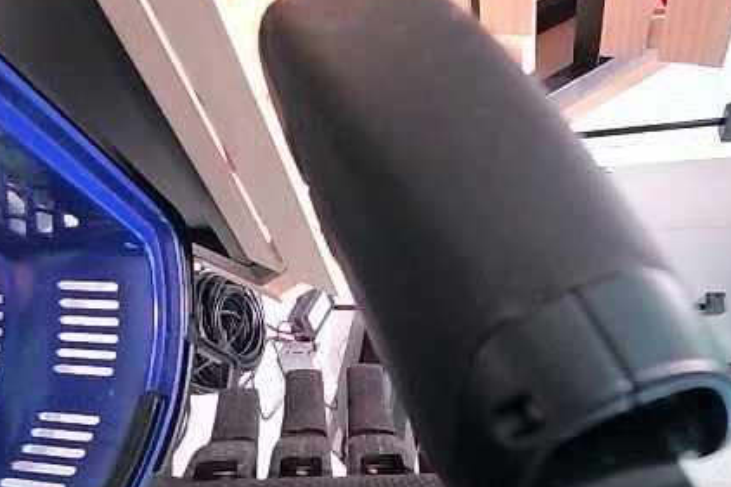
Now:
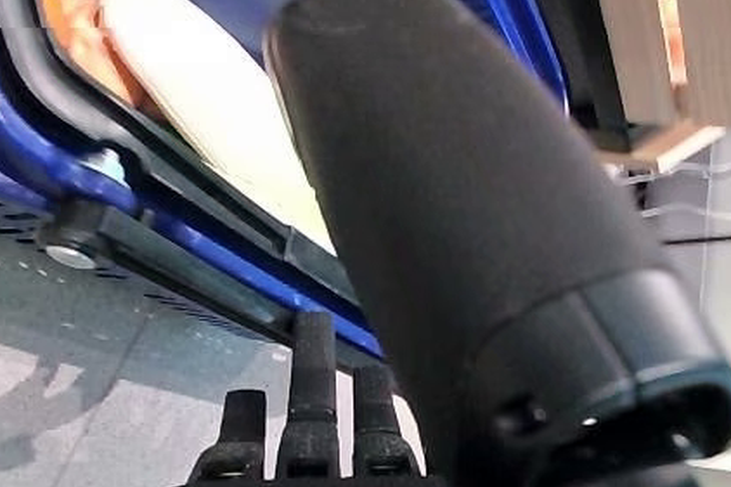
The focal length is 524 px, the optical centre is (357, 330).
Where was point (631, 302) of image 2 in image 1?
on the gripper
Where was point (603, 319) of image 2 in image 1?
on the gripper
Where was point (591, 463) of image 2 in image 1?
on the gripper
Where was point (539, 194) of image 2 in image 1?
on the gripper
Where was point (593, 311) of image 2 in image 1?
on the gripper
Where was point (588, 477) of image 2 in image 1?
on the gripper
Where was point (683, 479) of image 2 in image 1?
on the gripper
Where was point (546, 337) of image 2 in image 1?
on the gripper
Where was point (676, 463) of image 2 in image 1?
on the gripper
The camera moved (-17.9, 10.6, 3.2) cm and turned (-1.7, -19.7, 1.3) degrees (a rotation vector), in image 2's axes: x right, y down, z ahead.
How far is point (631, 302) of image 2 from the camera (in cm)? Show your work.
In image 1: it moves with the camera, so can't triangulate
Depth ≈ 5.3 cm
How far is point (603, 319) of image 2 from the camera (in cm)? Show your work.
In image 1: it moves with the camera, so can't triangulate
Depth ≈ 5.3 cm
